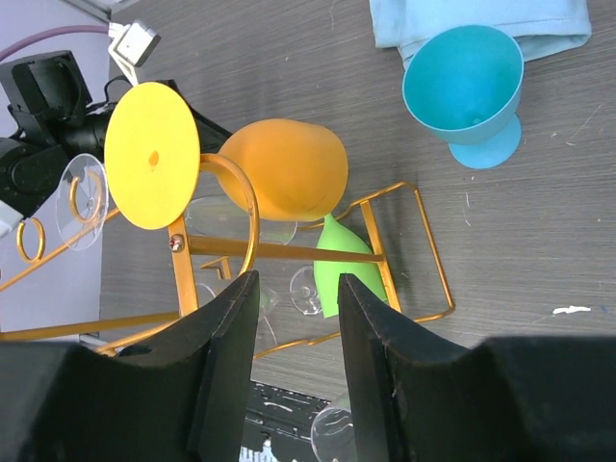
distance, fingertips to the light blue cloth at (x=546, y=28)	38.3cm
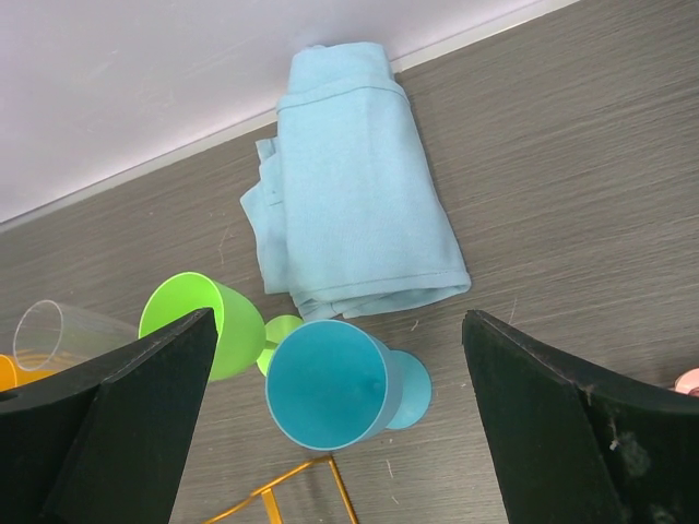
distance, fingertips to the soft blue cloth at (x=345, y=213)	29.2cm
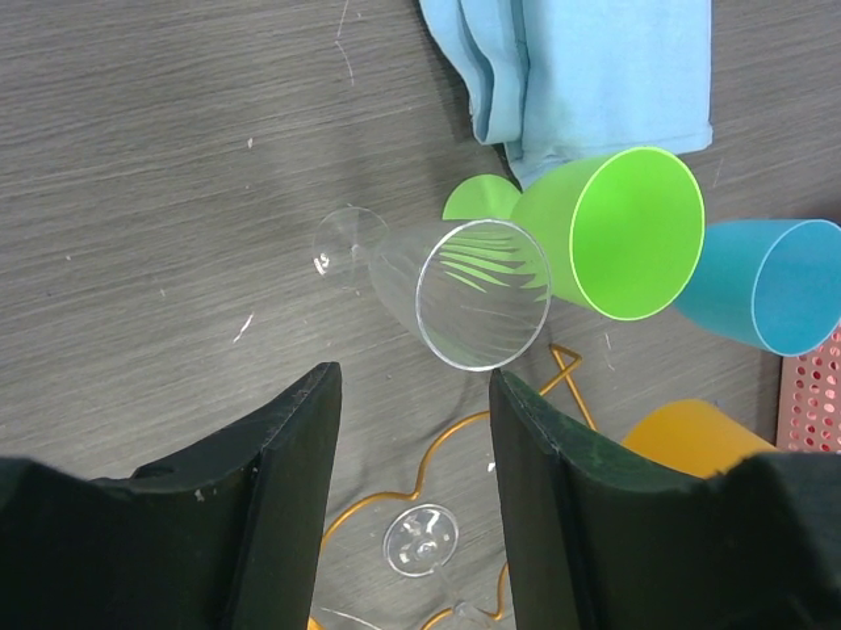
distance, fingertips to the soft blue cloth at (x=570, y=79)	28.1cm
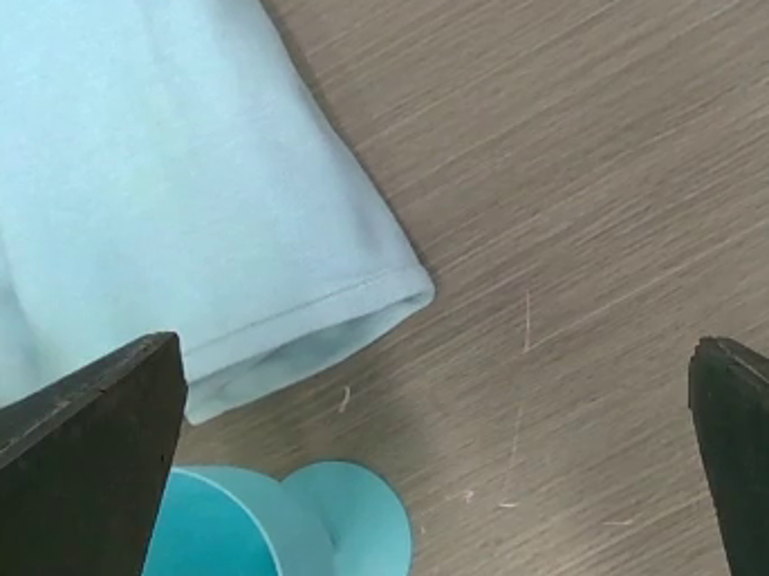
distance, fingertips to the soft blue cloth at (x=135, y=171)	28.9cm
